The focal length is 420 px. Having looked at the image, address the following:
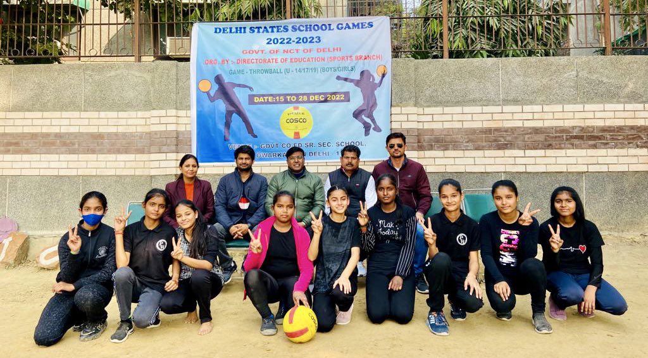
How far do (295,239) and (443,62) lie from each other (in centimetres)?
412

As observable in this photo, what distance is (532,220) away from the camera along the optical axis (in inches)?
137

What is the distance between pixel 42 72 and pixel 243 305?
5.20 meters

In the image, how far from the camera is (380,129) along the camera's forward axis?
6.05 m

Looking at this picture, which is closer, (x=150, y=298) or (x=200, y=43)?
(x=150, y=298)

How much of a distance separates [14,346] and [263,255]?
192cm

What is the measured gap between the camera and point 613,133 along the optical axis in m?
6.07

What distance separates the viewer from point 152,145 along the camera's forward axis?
6.32 m

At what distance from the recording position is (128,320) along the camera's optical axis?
3295mm

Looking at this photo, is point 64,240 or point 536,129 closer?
point 64,240

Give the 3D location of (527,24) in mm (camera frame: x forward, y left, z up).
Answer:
(6359, -3070, 2325)

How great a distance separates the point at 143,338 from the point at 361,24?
193 inches

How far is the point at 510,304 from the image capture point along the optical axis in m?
3.35

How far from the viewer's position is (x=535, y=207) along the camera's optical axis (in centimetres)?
605

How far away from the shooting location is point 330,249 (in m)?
3.54

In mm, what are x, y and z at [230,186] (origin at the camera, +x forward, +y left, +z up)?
(5000, 1115, -86)

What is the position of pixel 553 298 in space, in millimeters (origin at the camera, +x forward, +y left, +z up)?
(3506, -1909, -998)

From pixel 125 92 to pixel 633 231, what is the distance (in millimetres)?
7707

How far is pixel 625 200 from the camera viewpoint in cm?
601

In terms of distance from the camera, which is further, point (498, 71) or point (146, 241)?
point (498, 71)

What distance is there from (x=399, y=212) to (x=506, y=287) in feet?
3.38
